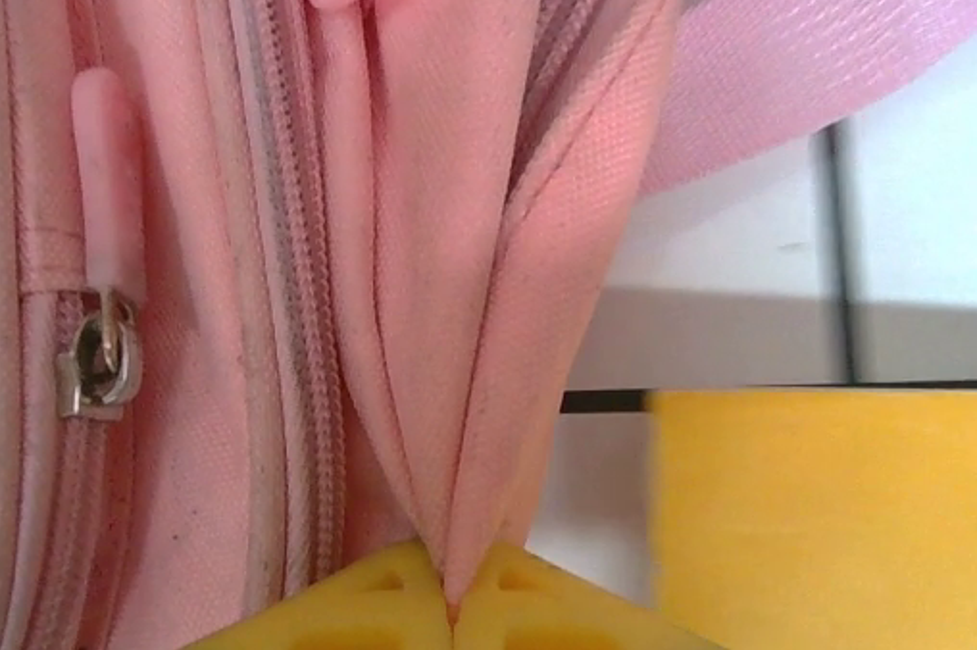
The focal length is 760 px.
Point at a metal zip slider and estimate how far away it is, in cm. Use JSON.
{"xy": [102, 362], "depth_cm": 9.8}
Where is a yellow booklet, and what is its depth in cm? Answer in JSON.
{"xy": [858, 539], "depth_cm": 10.3}
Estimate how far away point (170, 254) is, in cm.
10.7
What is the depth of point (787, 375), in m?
0.12
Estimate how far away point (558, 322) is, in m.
0.09
